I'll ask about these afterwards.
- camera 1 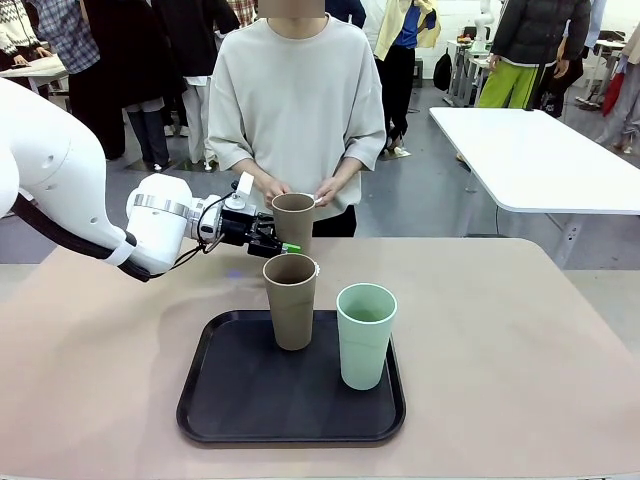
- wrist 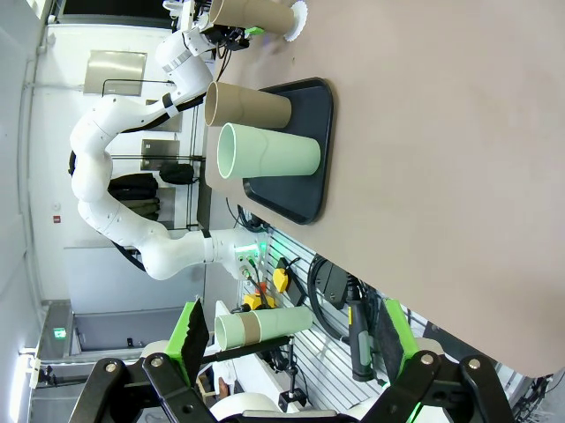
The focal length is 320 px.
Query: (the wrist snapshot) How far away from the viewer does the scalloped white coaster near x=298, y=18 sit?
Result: 0.57 m
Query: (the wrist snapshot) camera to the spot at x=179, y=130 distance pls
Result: 4.16 m
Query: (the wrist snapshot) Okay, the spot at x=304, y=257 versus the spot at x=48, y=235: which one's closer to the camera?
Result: The spot at x=304, y=257
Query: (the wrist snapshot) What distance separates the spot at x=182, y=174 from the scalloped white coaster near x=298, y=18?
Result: 3.85 m
